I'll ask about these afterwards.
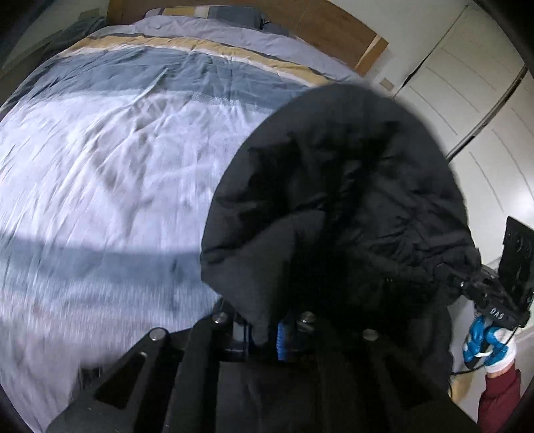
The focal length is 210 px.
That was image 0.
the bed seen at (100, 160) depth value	0.201 meters
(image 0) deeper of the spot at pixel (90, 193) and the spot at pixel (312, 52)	the spot at pixel (312, 52)
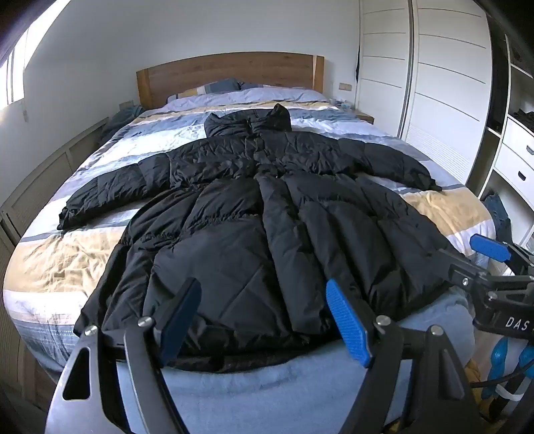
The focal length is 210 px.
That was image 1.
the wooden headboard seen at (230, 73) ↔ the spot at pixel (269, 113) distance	1.401 meters
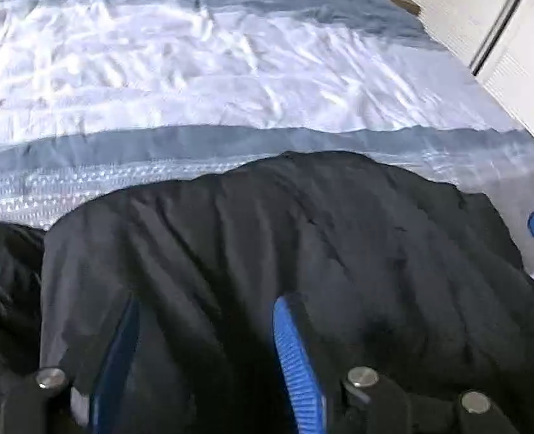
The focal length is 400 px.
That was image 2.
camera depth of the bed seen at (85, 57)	0.421 meters
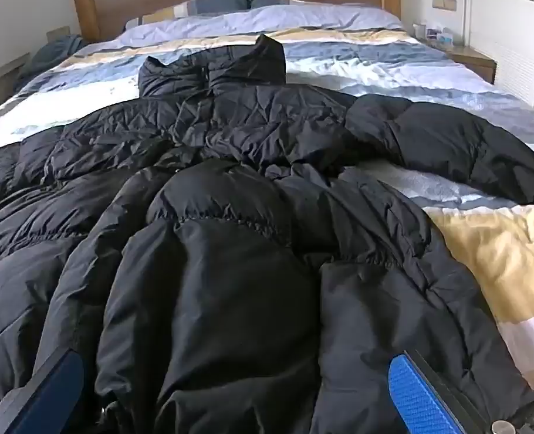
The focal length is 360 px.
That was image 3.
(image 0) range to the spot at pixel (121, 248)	0.177 meters
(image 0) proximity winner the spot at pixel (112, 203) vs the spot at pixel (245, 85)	the spot at pixel (112, 203)
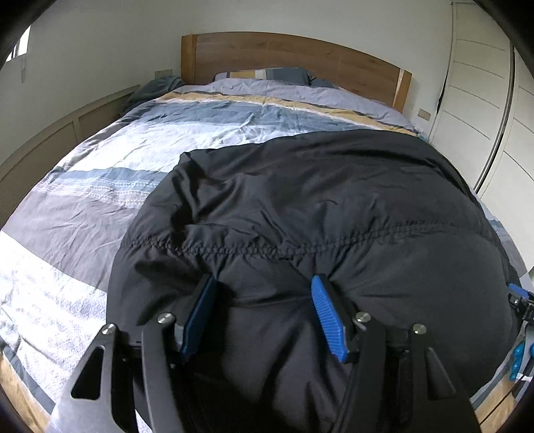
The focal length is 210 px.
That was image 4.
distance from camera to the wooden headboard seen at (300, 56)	1.203 meters
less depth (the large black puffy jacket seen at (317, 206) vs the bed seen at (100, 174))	the large black puffy jacket
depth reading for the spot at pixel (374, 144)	0.193 meters
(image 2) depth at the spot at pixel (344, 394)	0.078 meters
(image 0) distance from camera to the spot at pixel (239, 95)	0.411 meters
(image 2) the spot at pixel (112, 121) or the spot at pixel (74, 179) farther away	the spot at pixel (112, 121)
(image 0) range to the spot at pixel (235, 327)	0.078 meters
